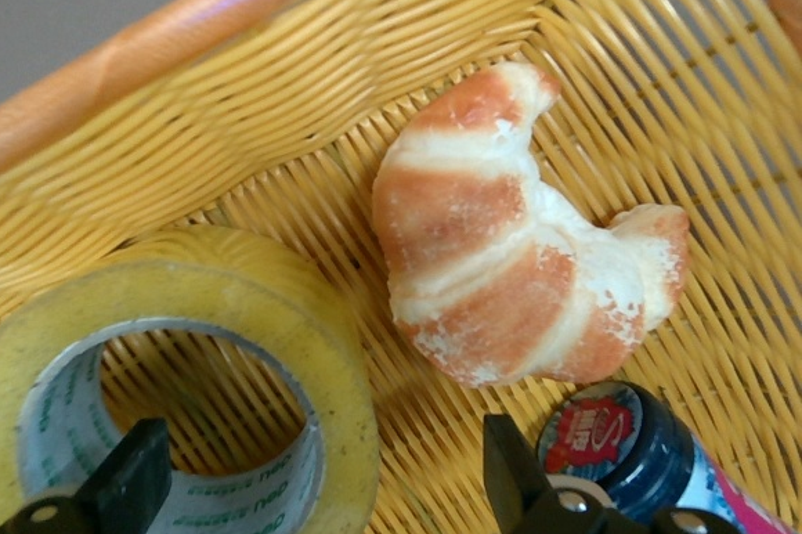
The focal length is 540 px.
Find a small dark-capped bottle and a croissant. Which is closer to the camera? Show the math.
Small dark-capped bottle: at (621, 447), depth ~ 16.4 cm
Croissant: at (512, 269), depth ~ 14.3 cm
Comparison: 14.3 < 16.4
Answer: croissant
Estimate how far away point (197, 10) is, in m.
0.109
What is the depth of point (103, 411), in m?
0.186
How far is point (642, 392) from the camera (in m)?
0.175
